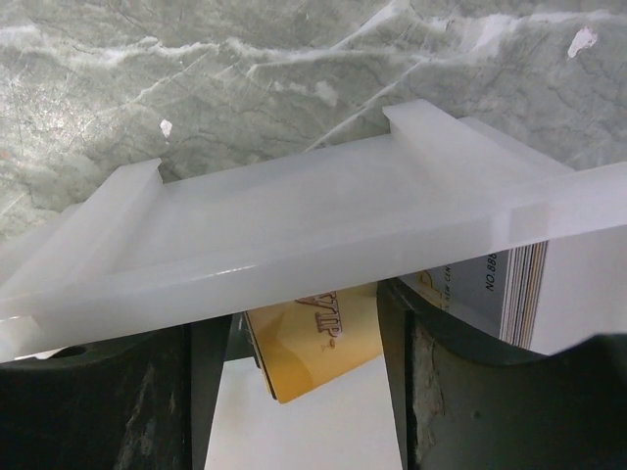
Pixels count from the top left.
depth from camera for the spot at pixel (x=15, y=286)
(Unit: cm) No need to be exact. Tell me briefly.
Estimated at 8 cm.
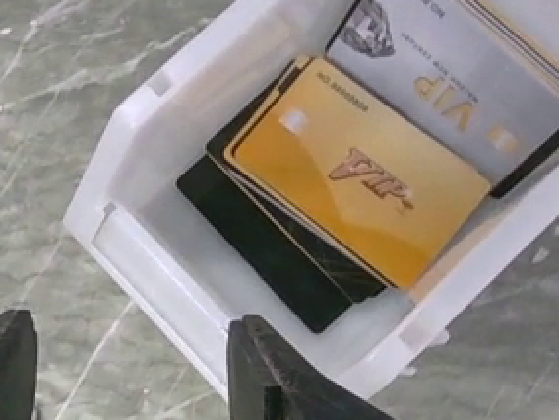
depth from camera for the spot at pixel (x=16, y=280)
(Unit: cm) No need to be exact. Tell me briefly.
Estimated at 31 cm.
